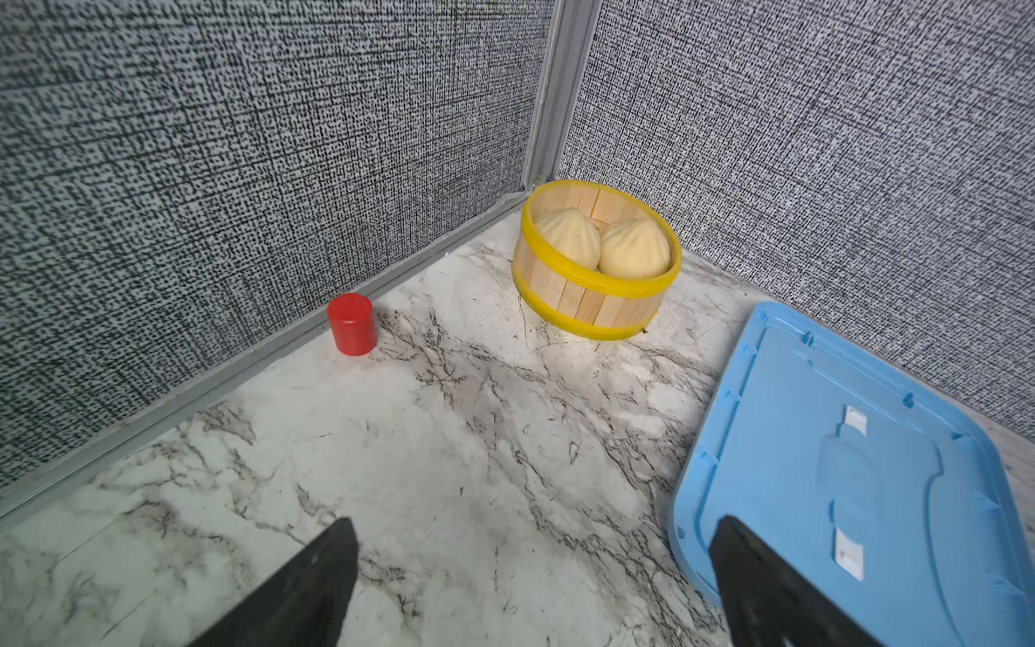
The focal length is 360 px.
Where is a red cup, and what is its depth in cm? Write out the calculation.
Location: (350, 311)
Edge pixels: (347, 293), (356, 355)
Span in the image = √((356 − 347)² + (355 − 293)²) = 63 px
Real span ≈ 4.5 cm
Distance from the camera = focal length × real span ÷ span in the image = 360 × 4.5 ÷ 63 = 25.7 cm
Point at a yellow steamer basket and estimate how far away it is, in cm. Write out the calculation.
Location: (598, 306)
Edge pixels: (521, 224), (663, 295)
Span in the image = √((663 − 521)² + (295 − 224)²) = 159 px
Real span ≈ 14.1 cm
Distance from the camera = focal length × real span ÷ span in the image = 360 × 14.1 ÷ 159 = 31.9 cm
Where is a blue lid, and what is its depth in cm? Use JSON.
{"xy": [849, 466], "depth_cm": 30.8}
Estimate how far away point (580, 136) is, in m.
0.543
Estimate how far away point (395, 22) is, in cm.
28.9
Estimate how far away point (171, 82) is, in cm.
20.2
